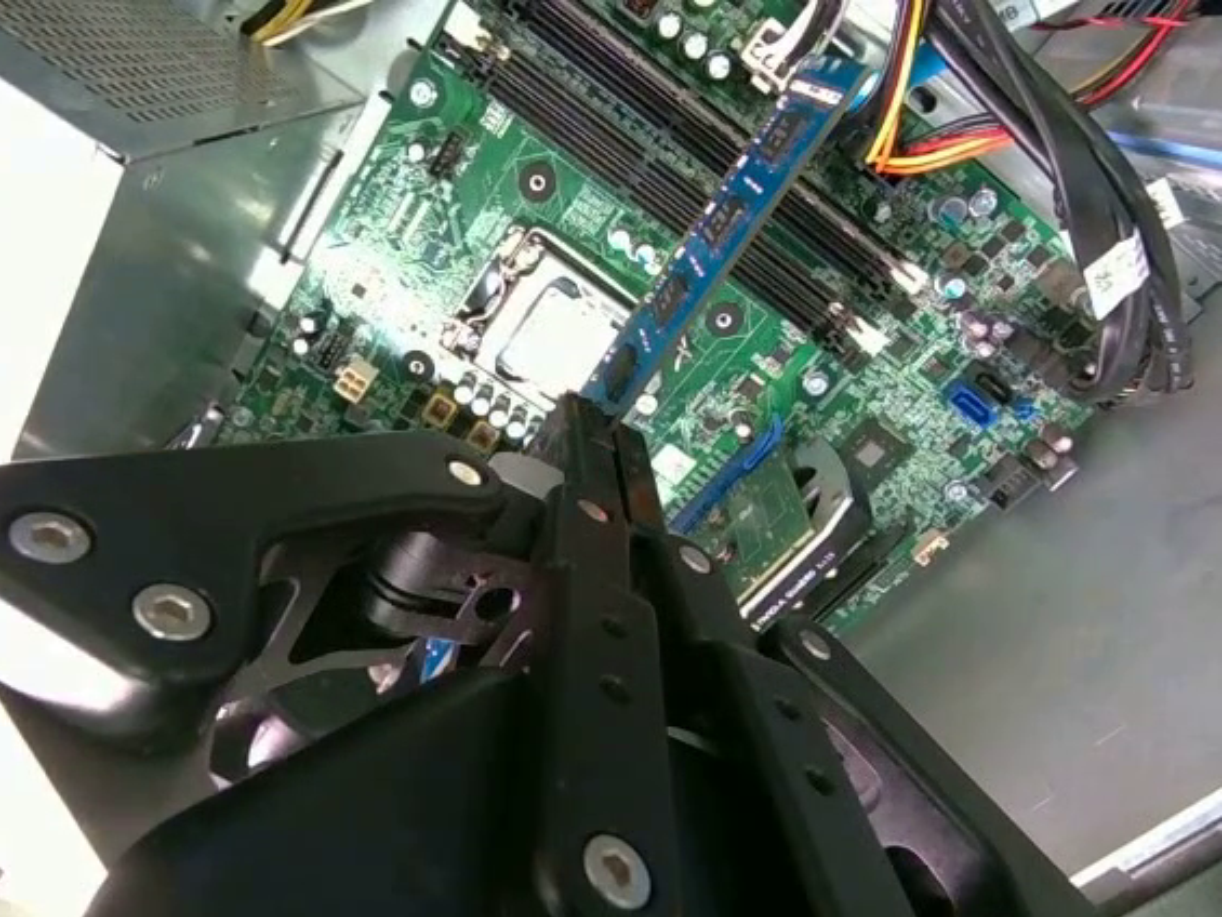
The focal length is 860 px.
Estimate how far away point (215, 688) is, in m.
0.072
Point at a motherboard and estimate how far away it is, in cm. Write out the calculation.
Position in the image: (864, 394)
Edges: (356, 171), (1085, 421)
Size in pixels = √((1085 - 356)² + (421 - 171)²) = 771 px
Physical size ≈ 25.5 cm
Distance from the camera = focal length × physical size / size in pixels = 860 × 25.5 / 771 = 28.4 cm
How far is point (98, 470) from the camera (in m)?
0.083
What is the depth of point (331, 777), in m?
0.070
